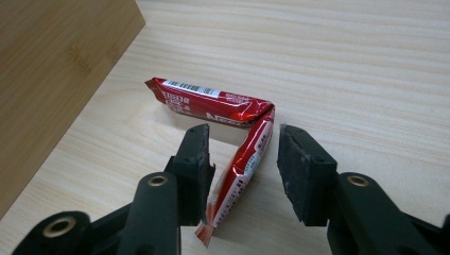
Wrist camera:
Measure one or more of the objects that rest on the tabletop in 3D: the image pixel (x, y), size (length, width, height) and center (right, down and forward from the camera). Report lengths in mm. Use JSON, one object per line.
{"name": "red snack bar", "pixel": [232, 109], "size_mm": [71, 13, 25], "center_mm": [-10, -11, 136]}

